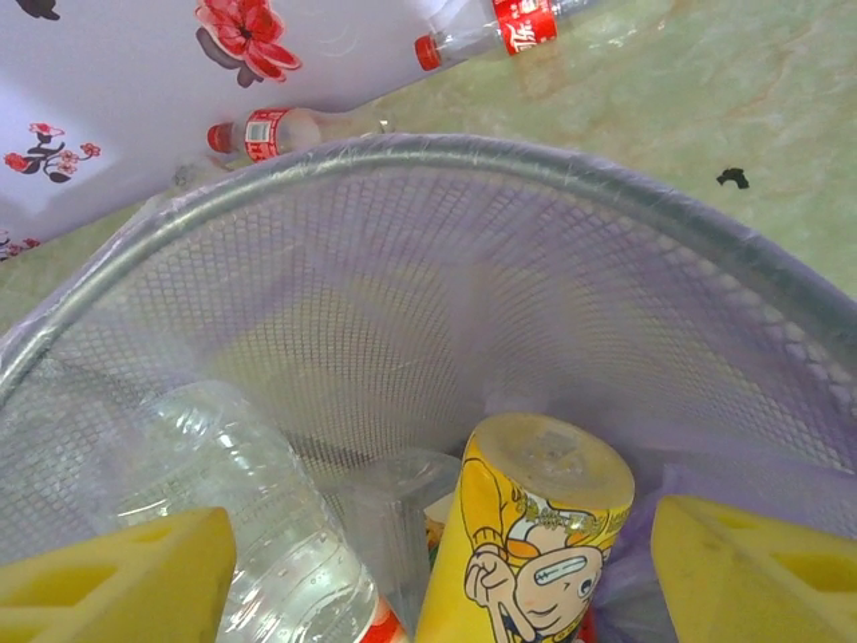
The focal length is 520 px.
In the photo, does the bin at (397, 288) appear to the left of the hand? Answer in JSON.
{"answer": true}
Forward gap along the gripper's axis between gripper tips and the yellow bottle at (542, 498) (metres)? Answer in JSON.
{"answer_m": 0.072}
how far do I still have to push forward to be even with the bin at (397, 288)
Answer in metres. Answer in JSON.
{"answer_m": 0.107}
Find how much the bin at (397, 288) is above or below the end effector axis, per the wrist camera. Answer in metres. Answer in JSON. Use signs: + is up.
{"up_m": 0.004}
